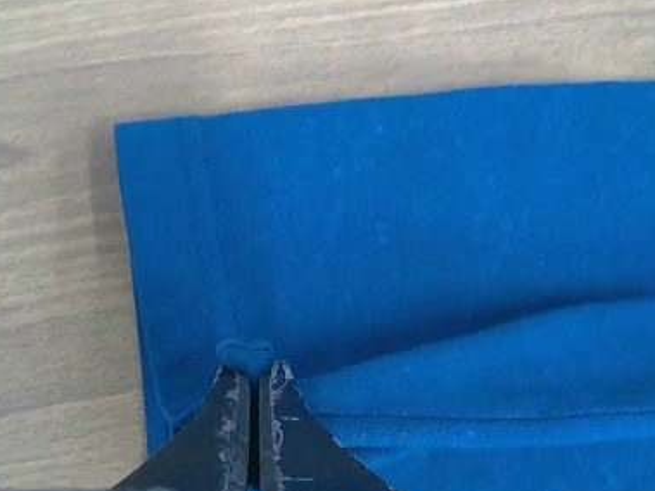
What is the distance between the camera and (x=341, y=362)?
8.10 inches

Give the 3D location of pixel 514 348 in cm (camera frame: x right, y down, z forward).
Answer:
(5.6, 3.1, 20.8)

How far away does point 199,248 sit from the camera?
0.202 m

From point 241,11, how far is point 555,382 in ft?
0.500

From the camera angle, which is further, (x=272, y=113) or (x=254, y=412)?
(x=272, y=113)

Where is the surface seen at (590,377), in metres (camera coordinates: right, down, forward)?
(0.080, 0.041, 0.212)

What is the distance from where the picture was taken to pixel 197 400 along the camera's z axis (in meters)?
0.196

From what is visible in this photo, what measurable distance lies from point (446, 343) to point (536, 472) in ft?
0.162

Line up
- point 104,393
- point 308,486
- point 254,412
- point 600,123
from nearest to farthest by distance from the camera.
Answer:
point 308,486, point 254,412, point 104,393, point 600,123

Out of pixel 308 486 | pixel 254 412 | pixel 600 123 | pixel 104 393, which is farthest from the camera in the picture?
pixel 600 123

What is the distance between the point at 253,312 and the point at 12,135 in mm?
93

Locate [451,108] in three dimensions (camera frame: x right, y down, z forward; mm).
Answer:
(38, -43, 220)

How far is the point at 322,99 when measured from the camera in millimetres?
220

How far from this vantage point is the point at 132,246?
0.655ft

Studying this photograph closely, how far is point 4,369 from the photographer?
195 millimetres

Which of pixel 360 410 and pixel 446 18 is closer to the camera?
pixel 360 410

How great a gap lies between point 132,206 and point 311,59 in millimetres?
74

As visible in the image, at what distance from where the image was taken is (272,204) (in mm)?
207

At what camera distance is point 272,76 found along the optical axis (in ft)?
0.715

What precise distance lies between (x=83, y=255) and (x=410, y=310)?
0.337 feet

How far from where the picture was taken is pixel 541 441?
20.7cm

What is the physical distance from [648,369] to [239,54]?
162 millimetres

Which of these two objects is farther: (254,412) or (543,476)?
(543,476)
